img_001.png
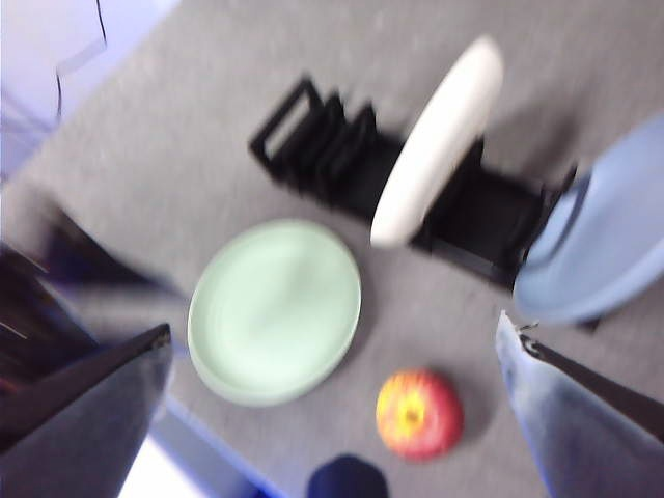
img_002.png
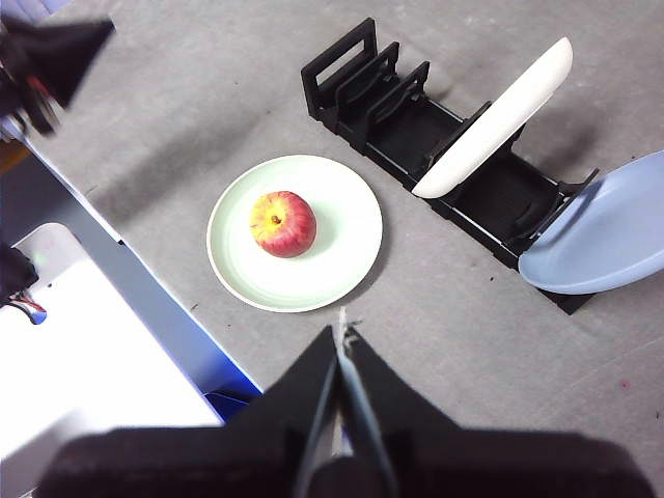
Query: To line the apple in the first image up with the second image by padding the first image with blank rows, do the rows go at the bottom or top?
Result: bottom
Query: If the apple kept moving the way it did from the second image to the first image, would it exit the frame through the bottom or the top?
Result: the bottom
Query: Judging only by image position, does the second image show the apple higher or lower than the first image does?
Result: higher
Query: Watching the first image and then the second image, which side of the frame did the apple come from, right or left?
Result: right
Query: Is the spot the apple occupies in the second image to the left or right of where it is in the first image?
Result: left
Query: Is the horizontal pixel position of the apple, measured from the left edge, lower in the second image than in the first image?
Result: yes
